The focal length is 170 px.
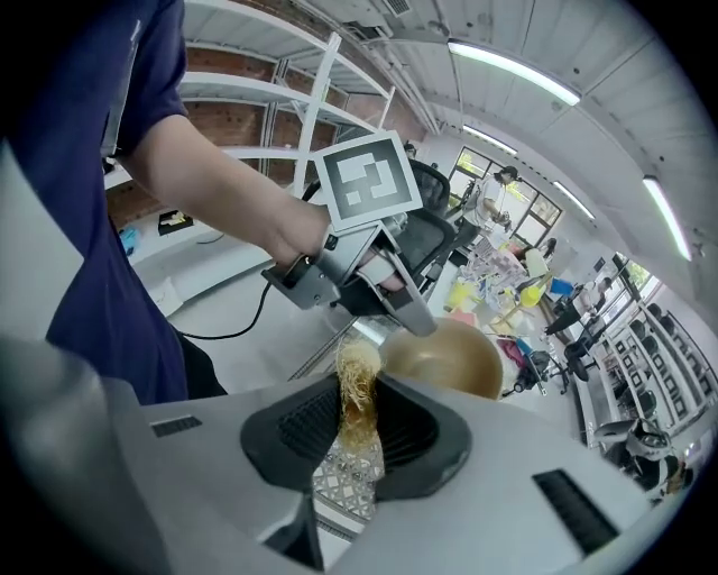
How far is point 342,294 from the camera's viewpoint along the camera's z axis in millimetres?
184

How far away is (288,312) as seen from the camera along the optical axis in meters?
1.254

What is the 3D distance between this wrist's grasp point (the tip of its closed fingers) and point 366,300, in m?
0.082

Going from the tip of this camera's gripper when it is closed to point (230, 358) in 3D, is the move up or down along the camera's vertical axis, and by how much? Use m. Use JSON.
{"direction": "down", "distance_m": 0.415}

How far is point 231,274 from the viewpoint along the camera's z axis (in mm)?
1142

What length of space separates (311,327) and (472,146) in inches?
207.67

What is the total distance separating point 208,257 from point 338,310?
47.56 inches

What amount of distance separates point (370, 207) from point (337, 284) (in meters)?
0.059

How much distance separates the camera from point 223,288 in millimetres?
1180

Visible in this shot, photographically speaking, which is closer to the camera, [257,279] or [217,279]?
[217,279]

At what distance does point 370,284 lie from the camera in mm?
143

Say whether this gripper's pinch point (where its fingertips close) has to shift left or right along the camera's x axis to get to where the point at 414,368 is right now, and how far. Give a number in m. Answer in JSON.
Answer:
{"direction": "right", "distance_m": 0.063}

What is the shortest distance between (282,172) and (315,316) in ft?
4.745

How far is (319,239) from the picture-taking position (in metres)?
0.124

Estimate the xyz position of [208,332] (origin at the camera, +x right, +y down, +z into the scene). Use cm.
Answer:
(-106.9, 32.4, 93.1)

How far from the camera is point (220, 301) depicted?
110.2cm

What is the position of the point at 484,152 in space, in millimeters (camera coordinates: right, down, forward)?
(3059, -3341, 2988)

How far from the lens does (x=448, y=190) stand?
0.583 meters

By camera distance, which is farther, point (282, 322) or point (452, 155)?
point (452, 155)

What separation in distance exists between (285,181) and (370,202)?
1913 mm

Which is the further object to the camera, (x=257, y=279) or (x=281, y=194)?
(x=257, y=279)

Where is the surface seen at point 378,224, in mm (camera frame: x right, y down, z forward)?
(12, -41, 107)

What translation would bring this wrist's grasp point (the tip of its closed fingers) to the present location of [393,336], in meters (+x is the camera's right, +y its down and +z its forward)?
(0.040, -0.002, 0.063)

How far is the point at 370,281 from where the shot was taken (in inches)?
5.57

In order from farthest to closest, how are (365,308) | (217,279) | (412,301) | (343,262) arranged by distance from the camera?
(217,279) → (365,308) → (412,301) → (343,262)

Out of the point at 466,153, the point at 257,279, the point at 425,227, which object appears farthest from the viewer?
the point at 466,153

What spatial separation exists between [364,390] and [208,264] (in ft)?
5.287
